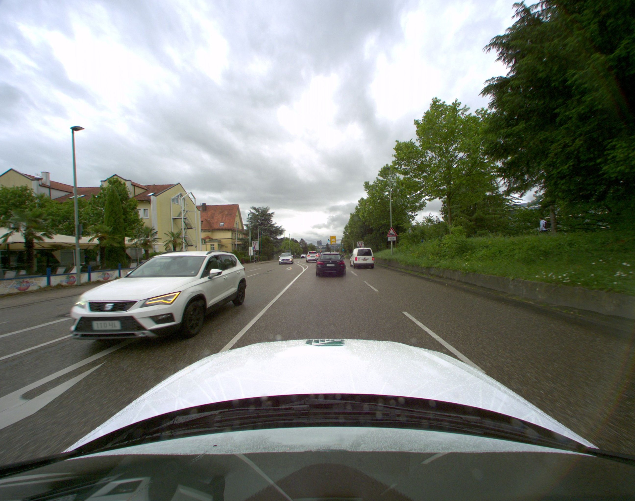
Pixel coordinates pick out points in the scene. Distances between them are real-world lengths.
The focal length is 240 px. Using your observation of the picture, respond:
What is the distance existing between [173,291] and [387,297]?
5968 millimetres

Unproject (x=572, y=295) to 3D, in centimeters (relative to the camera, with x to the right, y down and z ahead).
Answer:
(583, 106, 553)

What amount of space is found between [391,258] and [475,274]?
1161cm

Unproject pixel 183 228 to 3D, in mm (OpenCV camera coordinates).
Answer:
(-23299, -3450, 39911)

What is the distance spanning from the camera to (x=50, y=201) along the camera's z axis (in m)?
32.5

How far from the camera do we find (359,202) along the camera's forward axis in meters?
46.3

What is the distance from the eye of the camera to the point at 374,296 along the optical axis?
7.82 m

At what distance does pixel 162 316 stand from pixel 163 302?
9.2 inches

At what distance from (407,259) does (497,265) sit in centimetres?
801

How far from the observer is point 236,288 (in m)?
6.57

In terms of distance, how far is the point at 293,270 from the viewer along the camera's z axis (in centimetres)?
1976

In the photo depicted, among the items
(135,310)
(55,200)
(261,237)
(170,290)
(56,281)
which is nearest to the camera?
(135,310)

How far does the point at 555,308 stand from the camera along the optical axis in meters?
5.57

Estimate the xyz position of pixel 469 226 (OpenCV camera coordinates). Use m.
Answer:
(18.15, -2.76, 29.17)

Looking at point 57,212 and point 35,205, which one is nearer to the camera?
point 57,212

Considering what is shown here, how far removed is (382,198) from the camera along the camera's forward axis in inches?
1020

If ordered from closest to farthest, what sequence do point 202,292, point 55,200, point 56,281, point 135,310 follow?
1. point 135,310
2. point 202,292
3. point 56,281
4. point 55,200

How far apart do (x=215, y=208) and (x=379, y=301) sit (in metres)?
72.5

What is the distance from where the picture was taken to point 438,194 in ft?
55.7

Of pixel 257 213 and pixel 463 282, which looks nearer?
pixel 463 282

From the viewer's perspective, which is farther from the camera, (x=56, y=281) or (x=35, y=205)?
(x=35, y=205)

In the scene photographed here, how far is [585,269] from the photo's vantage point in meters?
5.67

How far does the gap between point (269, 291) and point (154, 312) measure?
18.3 ft
